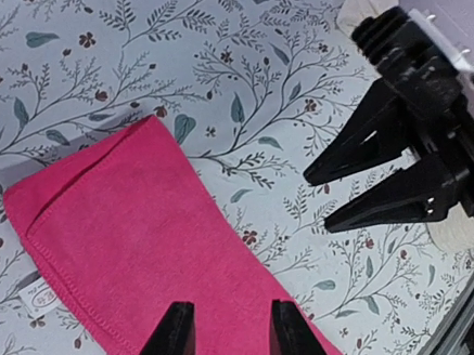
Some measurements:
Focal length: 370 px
### Which side of the small white tag near (38, 297) do I nudge, right or left, so it ends up farther from the middle of the image?
right

### With the picture turned half a revolution, where would the gripper lie relative to the small white tag near (38, 297), left or right?
left

### Is it false that the pink towel near (118, 223) sits left of the photo's centre?
no

